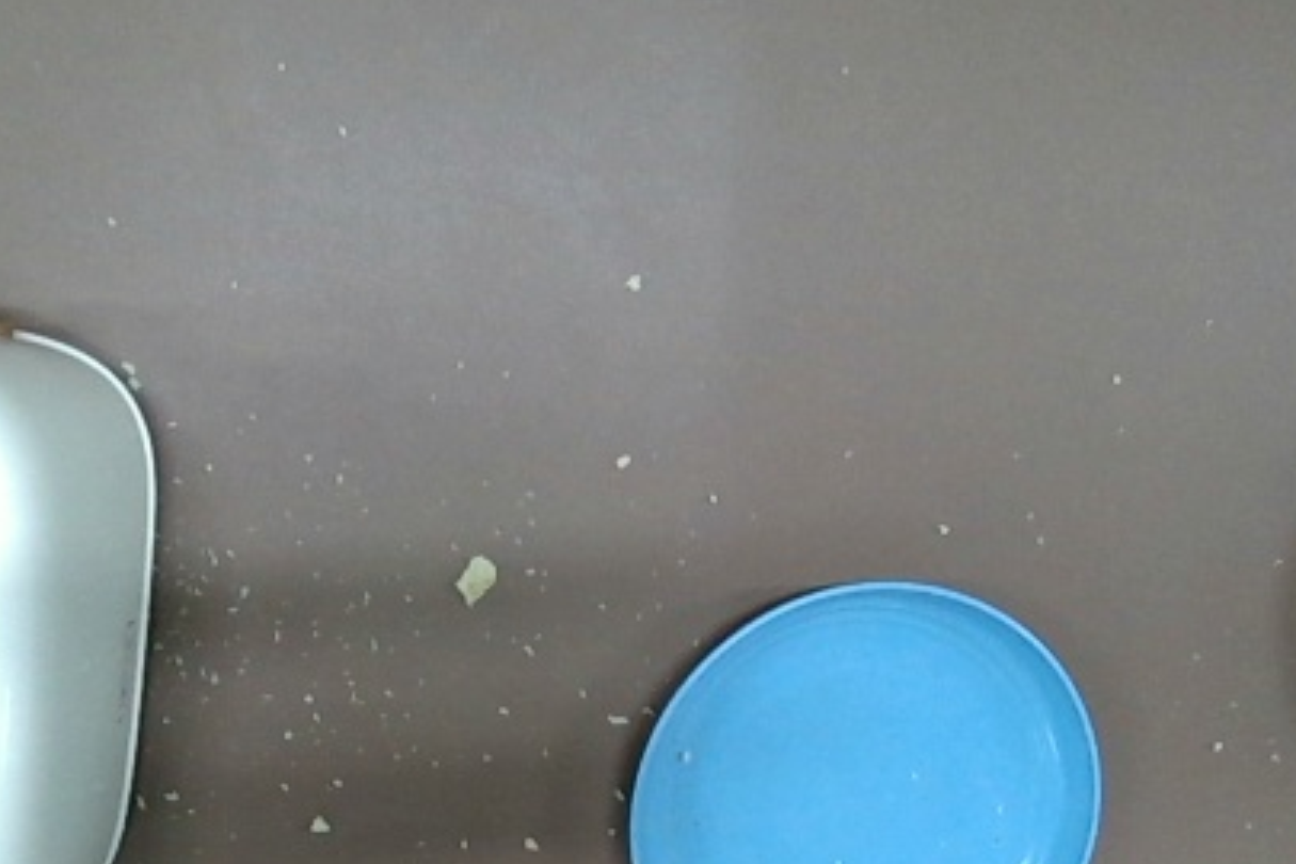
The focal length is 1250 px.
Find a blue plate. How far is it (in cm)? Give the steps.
Location: (872, 782)
Opposite edges: (632, 809), (1099, 809)
Apparent size = 1099 - 632 = 467 px
Real size: about 20.0 cm
Depth = focal length * real size / apparent size = 1250 * 20.0 / 467 = 53.5 cm
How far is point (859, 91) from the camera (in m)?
0.479
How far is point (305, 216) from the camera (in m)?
0.475
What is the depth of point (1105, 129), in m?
0.488
